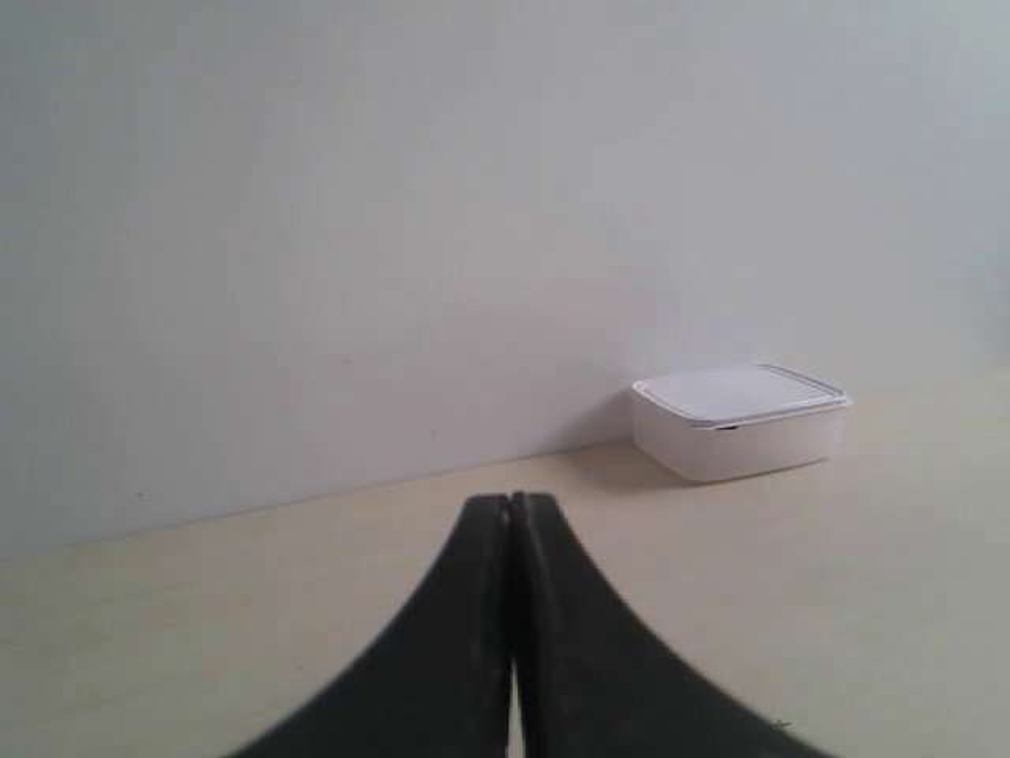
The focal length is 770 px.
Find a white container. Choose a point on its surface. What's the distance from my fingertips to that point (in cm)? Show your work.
Where the fingertips would meet: at (512, 551), depth ≈ 12.0 cm
White container: at (717, 425), depth ≈ 67.9 cm
Forward = object depth − fingertip depth = 67.9 − 12.0 = 55.9 cm
Right of the fingertips ≈ 18.6 cm
Down from the fingertips ≈ 3.9 cm
Distance = √(forward² + right² + down²) = √(55.9² + 18.6² + 3.9²) = 59.0 cm
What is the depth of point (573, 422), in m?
0.78
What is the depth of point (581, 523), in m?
0.64
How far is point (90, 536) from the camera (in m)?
0.64
